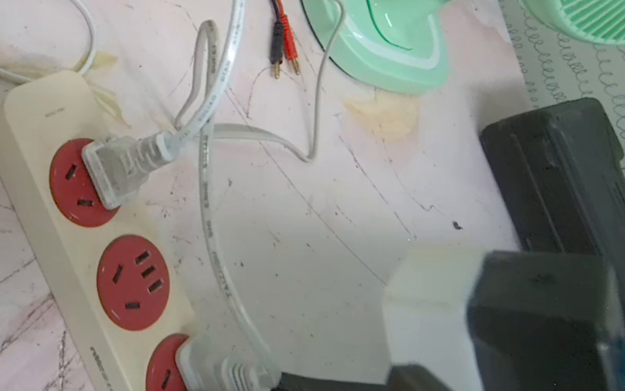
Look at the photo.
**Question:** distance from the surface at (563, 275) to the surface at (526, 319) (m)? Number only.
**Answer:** 0.017

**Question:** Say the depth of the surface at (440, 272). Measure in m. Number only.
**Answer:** 0.161

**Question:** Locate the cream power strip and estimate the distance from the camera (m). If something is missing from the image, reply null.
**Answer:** (34, 120), 0.201 m

